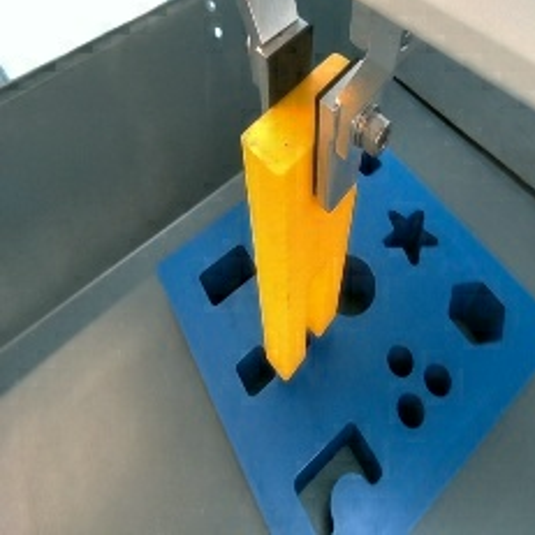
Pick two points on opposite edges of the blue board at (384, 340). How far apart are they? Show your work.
Real size ≈ 23.6 cm
Edge pixels: (220, 414), (517, 282)
Size in pixels = √((517 − 220)² + (414 − 282)²) = 325 px
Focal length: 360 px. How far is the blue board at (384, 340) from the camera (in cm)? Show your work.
Distance from the camera = focal length × real size ÷ size in pixels = 360 × 23.6 ÷ 325 = 26.1 cm
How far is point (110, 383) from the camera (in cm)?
31.3
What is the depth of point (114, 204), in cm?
34.9
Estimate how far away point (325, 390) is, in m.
0.25
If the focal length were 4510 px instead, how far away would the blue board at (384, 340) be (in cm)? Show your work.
Distance from the camera = focal length × real size ÷ size in pixels = 4510 × 23.6 ÷ 325 = 327.5 cm
